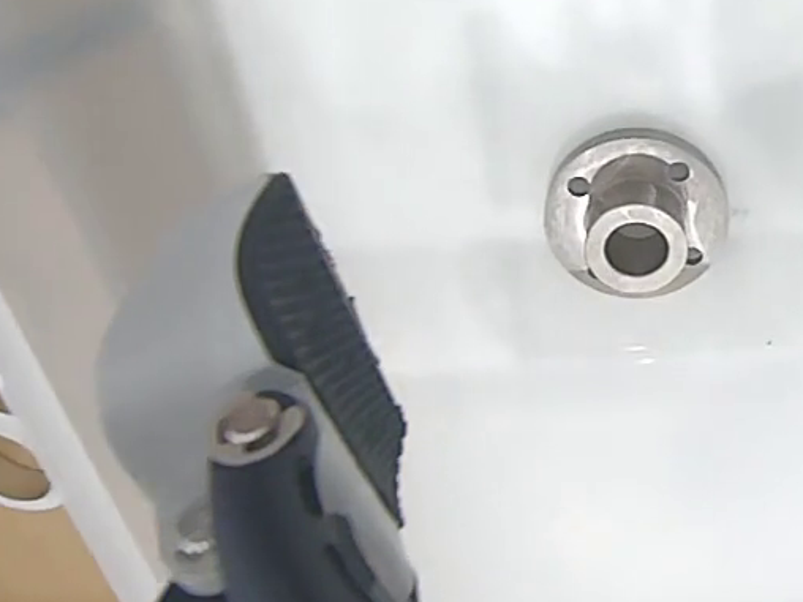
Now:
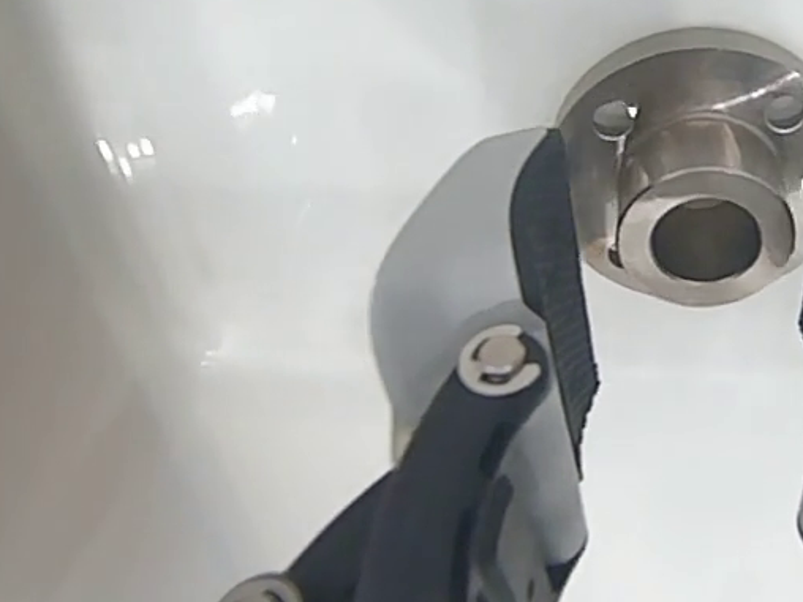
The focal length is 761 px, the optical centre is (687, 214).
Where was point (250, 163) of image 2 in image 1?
[378, 213]
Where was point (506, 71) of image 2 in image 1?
[524, 144]
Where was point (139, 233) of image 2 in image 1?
hidden
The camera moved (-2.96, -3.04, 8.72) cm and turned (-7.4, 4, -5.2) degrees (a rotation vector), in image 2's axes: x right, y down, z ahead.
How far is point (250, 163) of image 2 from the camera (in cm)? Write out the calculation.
Same point in image 1: (378, 213)
Lens distortion: too large to triangulate
Estimated depth ≈ 14.0 cm
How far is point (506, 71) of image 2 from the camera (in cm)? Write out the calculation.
Same point in image 1: (524, 144)
Lens distortion: small
Corrected for the turn = (524, 144) rotated by (7.4, -4, 5.2) degrees = (475, 23)
Shift in y = 23 − 71 = -48 px
Pixels from centre = 23 − 214 = -191 px
Depth = (focal length × move down − pixels from centre × move ahead) / shift = (761 × (-3.04) − (-191) × 8.72) / (-48) = (-2313.44 − (-1665.52)) / (-48) = -647.92 / (-48) = 13.5 cm
